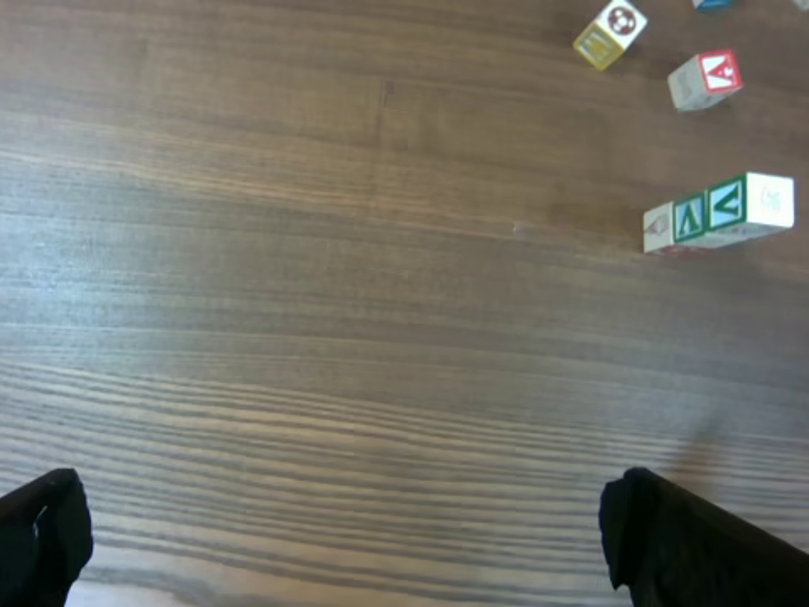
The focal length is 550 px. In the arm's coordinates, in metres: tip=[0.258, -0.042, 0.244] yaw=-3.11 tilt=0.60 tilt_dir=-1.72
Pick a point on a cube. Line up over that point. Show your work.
Cube: at (708, 78)
Spot straight below the gripper: (303, 410)
Offset right in the picture ~ 0.281 m
Offset up in the picture ~ 0.233 m
Picture right, in the arm's axes = (cos(yaw), sin(yaw)) = (cos(-3.11), sin(-3.11)) = (-1.000, -0.032)
Picture up, in the arm's axes = (-sin(yaw), cos(yaw)) = (0.032, -1.000)
Move = offset right * picture right + offset up * picture up = 0.281 * (-1.000, -0.032) + 0.233 * (0.032, -1.000) = (-0.274, -0.242) m
Goal = tip + move = (0.258, -0.042) + (-0.274, -0.242) = (-0.016, -0.284) m
Distance to move = sqrt((-0.274)**2 + (-0.242)**2) = 0.366 m
Already lined up (within 0.02 m)? 0.366 >= 0.02, so no
